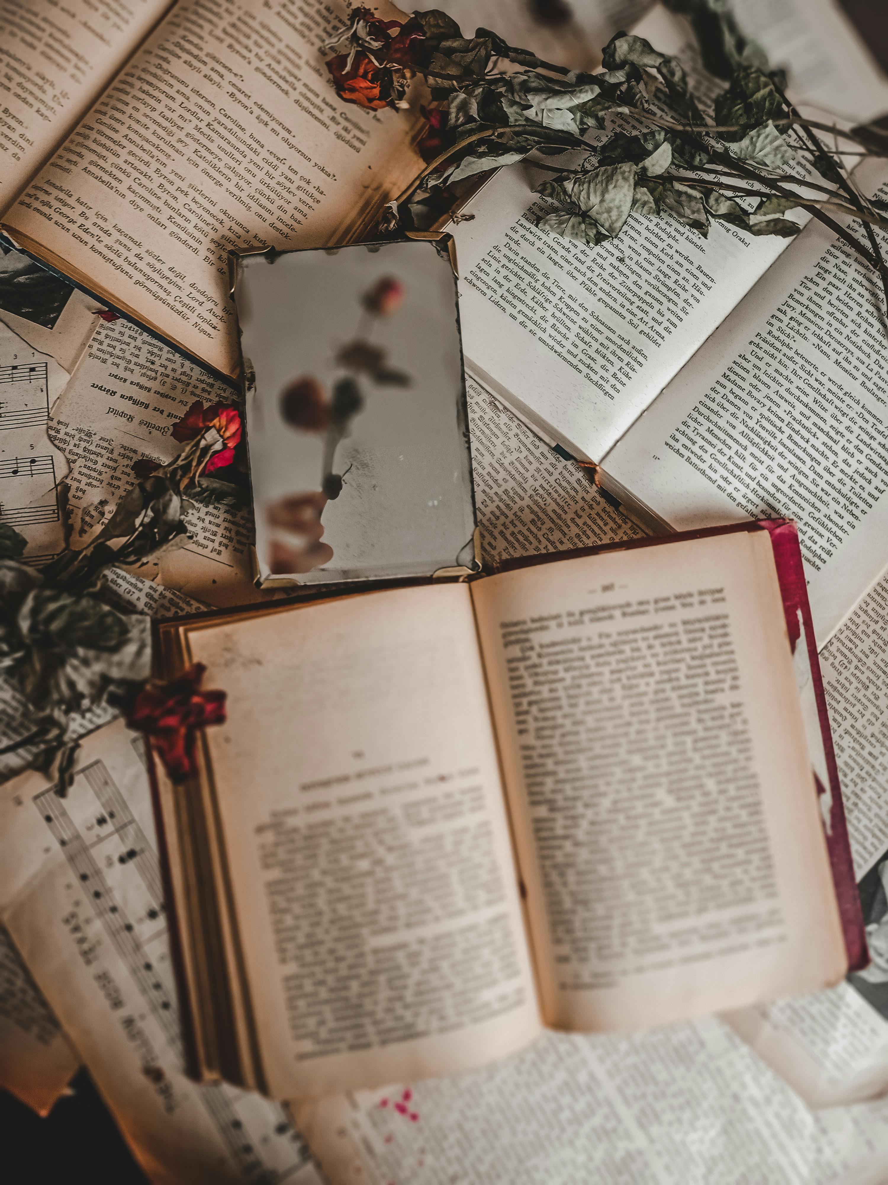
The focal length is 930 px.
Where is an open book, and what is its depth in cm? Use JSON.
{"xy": [503, 813], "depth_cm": 34.6}
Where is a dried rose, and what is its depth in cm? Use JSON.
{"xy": [177, 718], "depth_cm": 33.2}
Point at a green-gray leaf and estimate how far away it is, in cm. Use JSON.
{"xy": [604, 196], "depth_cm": 35.4}
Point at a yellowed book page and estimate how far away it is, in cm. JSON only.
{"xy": [370, 840], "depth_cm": 33.5}
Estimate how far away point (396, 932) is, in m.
0.333
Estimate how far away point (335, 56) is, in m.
0.369
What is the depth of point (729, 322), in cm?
38.1
